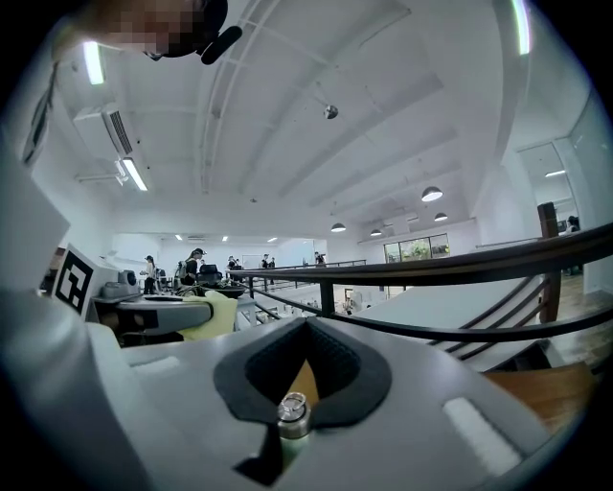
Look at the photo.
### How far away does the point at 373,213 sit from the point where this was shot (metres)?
Roughly 6.05 metres.

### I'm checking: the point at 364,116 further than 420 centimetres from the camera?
No

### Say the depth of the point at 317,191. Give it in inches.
Maybe 191 inches.

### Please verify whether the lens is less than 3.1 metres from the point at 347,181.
No

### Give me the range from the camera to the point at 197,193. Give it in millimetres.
It's roughly 3798 millimetres from the lens.

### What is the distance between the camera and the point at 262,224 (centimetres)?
The depth is 483 centimetres.

